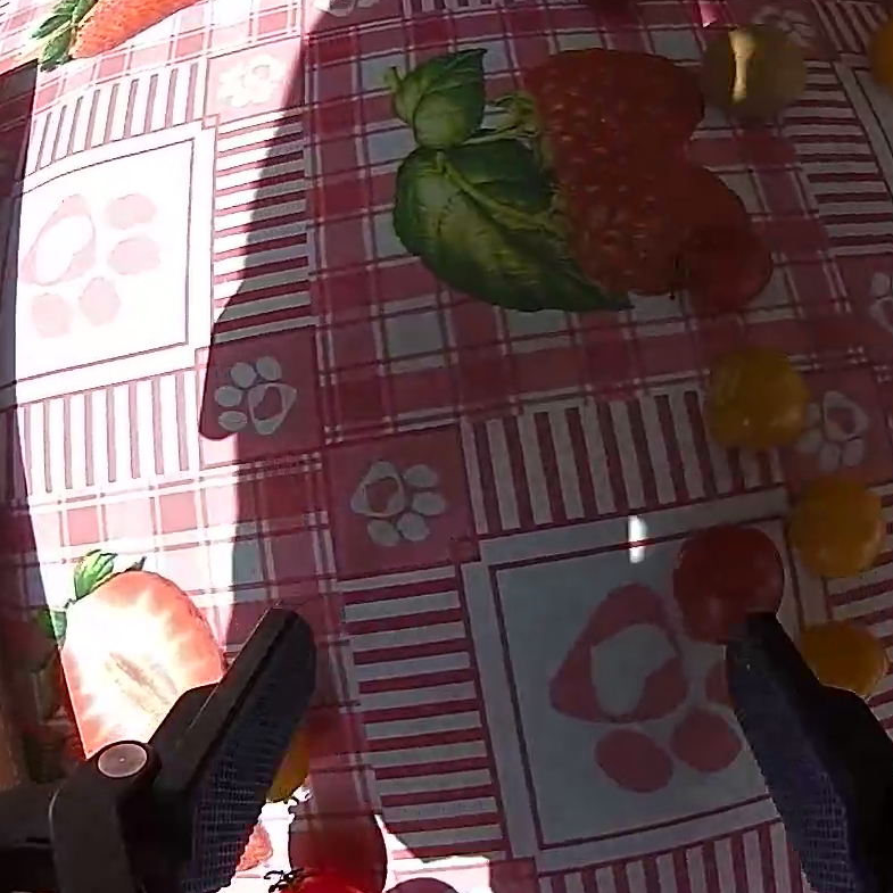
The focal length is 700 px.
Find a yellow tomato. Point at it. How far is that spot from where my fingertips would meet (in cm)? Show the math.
Where the fingertips would meet: pixel (514, 618), depth: about 13.1 cm
Yellow tomato: pixel (759, 395), depth: about 13.4 cm
Ahead = object depth - fingertip depth = 13.4 - 13.1 = 0.3 cm
Right of the fingertips: about 4.9 cm
Down from the fingertips: about -4.3 cm
Distance = sqrt(ahead^2 + right^2 + down^2) = sqrt(0.3^2 + 4.9^2 + (-4.3)^2) = 6.5 cm
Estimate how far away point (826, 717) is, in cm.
8.3
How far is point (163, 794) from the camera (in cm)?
6.8
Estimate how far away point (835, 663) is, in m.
0.125
